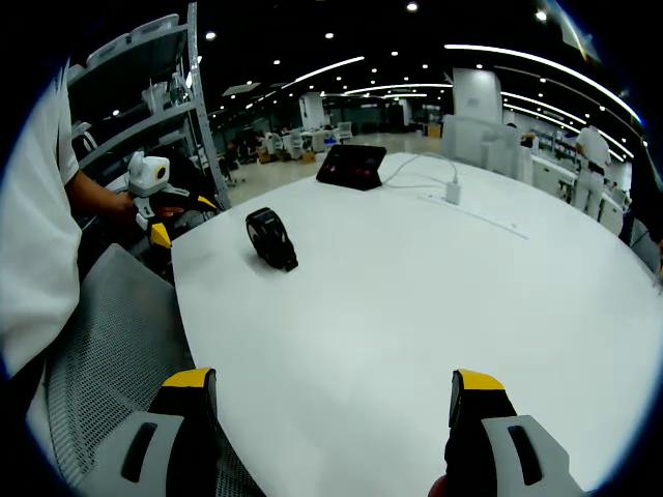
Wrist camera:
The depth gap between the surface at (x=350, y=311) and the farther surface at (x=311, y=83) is 4.14 m.
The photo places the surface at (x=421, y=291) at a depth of 0.26 m.
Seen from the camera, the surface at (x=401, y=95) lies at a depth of 4.33 m.
